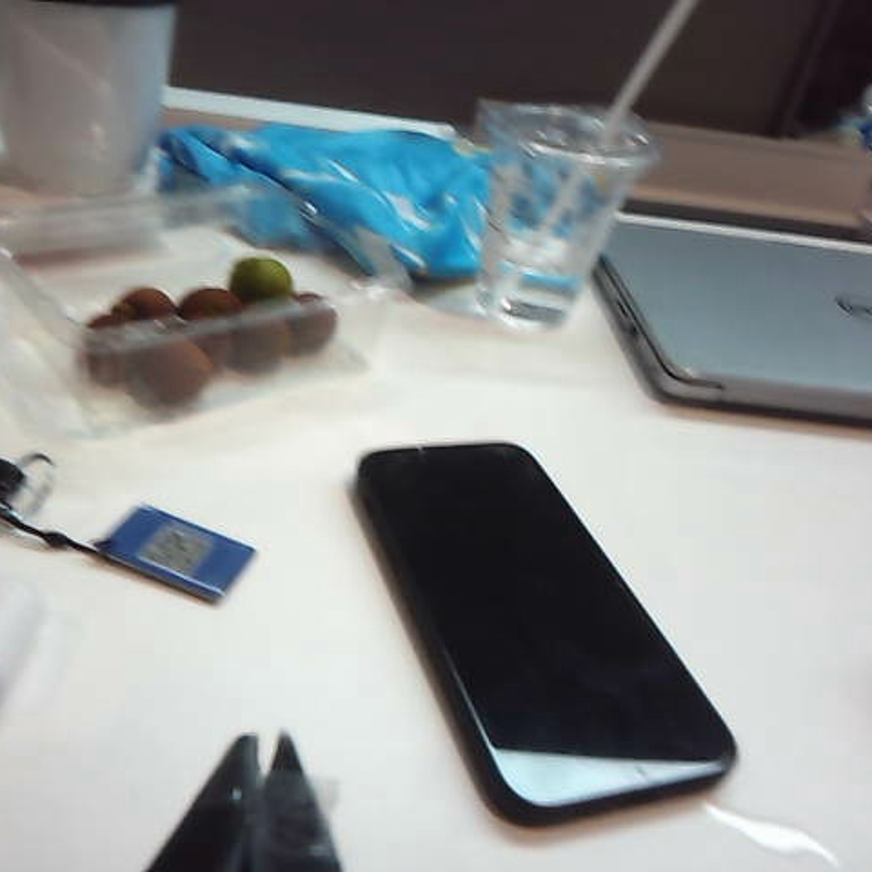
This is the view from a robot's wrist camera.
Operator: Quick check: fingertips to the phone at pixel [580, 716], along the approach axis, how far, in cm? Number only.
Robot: 11.5
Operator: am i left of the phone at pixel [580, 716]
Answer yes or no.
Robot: yes
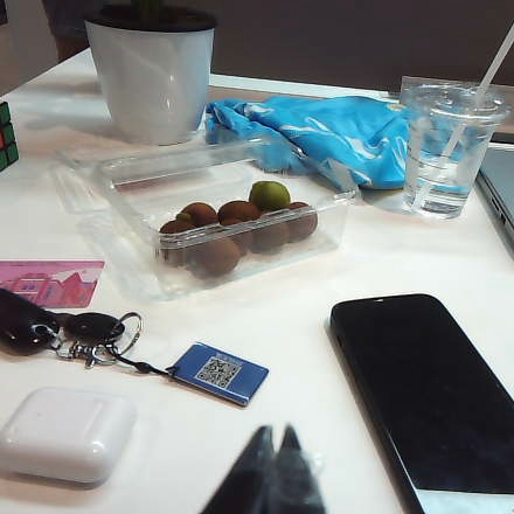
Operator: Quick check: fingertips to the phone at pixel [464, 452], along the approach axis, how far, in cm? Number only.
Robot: 11.6
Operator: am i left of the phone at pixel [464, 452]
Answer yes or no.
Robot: yes
